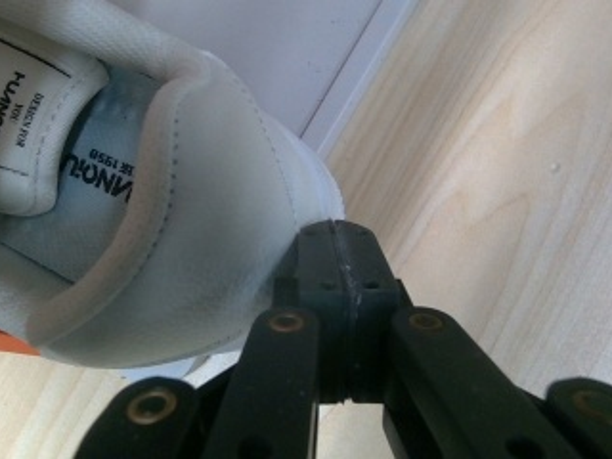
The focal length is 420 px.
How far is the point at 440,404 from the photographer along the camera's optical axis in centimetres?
5.5

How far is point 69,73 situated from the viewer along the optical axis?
9.6 cm

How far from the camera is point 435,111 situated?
0.164 metres

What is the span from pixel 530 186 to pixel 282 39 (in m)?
0.113

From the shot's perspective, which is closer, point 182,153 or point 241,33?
point 182,153

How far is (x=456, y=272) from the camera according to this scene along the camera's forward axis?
159mm

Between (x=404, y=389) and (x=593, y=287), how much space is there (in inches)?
4.72

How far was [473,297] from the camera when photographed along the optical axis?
158mm

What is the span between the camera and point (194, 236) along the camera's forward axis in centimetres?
7.8

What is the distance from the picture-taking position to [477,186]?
0.160m

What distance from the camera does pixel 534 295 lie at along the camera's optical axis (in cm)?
15.5

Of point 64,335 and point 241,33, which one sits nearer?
point 64,335

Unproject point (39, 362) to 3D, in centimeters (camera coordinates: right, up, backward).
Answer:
(-12.2, -6.1, -18.4)

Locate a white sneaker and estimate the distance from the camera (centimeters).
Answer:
(174, 238), 7.6 centimeters

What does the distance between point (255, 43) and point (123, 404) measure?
6.04 inches

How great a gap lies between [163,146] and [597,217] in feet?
0.504

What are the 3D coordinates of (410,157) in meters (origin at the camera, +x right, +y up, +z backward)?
(0.041, 0.028, -0.164)
